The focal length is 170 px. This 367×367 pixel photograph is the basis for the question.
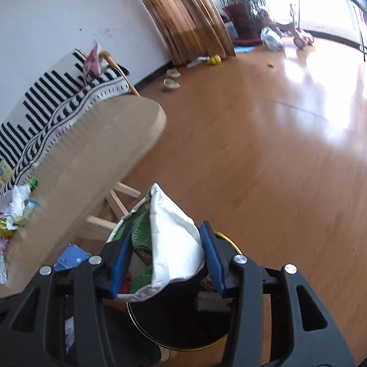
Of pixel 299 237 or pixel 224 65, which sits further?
pixel 224 65

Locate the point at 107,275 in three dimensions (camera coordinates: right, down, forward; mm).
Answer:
(-34, 43, 66)

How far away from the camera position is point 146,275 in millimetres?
84

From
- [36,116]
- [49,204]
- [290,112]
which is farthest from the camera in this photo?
[36,116]

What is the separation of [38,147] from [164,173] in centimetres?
92.8

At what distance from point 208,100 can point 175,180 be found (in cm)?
67.8

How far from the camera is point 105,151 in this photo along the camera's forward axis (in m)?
0.257

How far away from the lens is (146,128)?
0.792ft

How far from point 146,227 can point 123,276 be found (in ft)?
0.119

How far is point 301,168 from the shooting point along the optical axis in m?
0.570

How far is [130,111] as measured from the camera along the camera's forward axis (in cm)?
31.1

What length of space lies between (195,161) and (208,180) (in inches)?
5.39

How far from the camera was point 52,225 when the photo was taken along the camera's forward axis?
0.212 m

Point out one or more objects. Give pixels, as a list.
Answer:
- striped sofa (54, 113)

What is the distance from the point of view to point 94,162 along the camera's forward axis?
255 millimetres

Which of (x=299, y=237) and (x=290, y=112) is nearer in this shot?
(x=299, y=237)

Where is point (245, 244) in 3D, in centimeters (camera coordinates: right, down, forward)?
(20.7, 19.9, 51.5)

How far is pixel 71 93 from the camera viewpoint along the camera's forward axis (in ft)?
3.975
